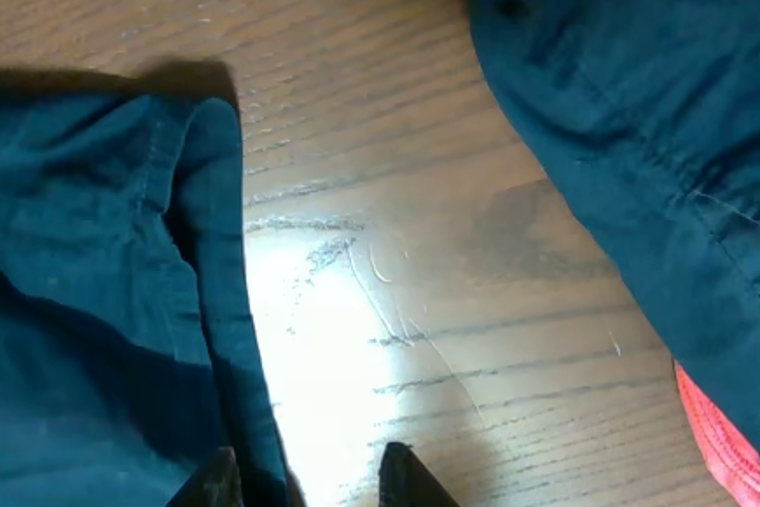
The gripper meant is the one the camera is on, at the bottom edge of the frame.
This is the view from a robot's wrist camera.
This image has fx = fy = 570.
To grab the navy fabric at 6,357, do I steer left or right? left
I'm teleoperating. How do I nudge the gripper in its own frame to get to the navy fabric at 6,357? left: 13.1 cm, down: 6.0 cm and forward: 13.6 cm
